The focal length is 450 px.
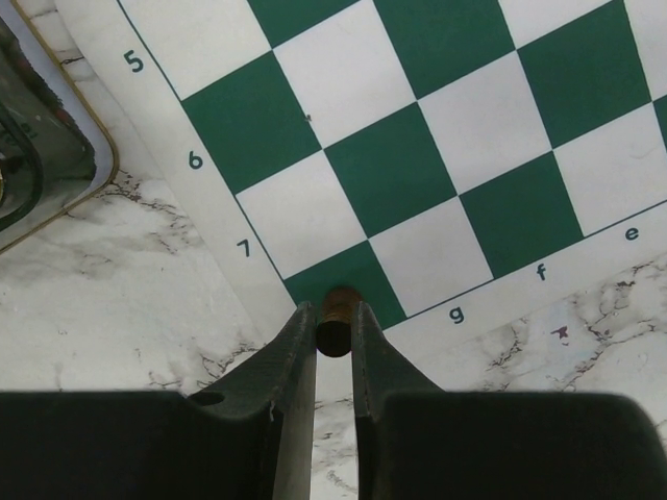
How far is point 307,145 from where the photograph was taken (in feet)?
0.533

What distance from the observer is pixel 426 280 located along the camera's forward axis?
0.175 metres

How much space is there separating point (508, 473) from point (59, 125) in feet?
0.516

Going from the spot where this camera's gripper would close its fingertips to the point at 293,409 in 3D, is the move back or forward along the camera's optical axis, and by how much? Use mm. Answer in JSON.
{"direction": "back", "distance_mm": 67}

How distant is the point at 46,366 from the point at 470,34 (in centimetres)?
21.2

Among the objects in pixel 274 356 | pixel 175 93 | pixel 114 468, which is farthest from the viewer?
pixel 175 93

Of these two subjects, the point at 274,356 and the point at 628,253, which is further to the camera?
the point at 628,253

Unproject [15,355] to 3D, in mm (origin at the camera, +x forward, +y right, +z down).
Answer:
(195, -134, 45)

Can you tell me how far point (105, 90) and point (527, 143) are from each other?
150mm

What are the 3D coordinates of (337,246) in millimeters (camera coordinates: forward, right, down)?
(173, 2, -1)

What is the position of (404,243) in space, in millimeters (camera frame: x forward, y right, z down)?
(171, 27, -3)

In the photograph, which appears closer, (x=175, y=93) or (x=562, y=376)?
(x=175, y=93)

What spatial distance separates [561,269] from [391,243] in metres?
0.067

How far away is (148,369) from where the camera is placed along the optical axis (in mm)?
194

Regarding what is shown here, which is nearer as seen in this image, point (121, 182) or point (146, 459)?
point (146, 459)

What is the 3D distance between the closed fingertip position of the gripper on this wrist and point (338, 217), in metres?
0.039

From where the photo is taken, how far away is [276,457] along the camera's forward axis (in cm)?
6.5

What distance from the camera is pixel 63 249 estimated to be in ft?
0.590

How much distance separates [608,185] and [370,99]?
0.093 meters

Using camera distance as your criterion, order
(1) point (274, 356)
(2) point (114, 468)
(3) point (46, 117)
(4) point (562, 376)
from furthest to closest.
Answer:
(4) point (562, 376)
(3) point (46, 117)
(1) point (274, 356)
(2) point (114, 468)

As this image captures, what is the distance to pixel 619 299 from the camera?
0.571 feet

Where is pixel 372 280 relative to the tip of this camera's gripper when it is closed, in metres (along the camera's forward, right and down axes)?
(0.027, 0.015, -0.009)

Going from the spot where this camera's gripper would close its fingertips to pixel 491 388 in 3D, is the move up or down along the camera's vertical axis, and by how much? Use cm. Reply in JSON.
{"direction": "down", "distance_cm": 3.8}

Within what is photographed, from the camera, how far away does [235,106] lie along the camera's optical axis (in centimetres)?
16.0

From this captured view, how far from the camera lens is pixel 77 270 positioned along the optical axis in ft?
0.597

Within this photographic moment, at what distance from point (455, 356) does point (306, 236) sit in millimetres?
79

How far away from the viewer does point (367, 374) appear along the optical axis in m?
0.086
